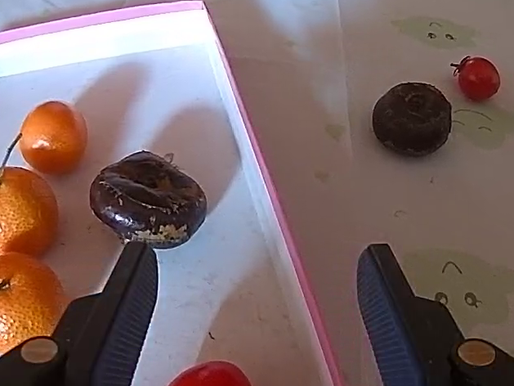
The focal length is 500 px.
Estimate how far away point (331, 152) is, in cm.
25.8
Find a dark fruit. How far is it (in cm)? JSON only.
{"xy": [147, 198], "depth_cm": 18.8}
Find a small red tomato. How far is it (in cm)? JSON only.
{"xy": [478, 77], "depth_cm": 28.8}
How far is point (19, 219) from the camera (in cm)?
18.2
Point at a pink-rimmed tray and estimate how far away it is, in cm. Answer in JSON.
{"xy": [284, 247], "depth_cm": 17.9}
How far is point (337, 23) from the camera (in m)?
0.353
